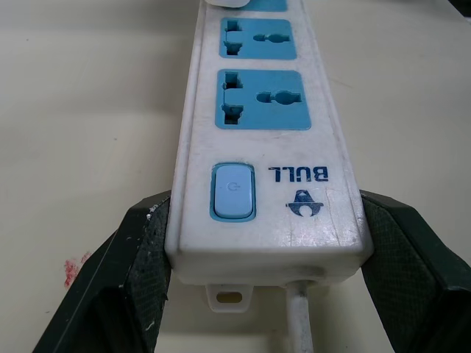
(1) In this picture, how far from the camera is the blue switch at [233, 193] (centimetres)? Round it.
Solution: Around 8 cm.
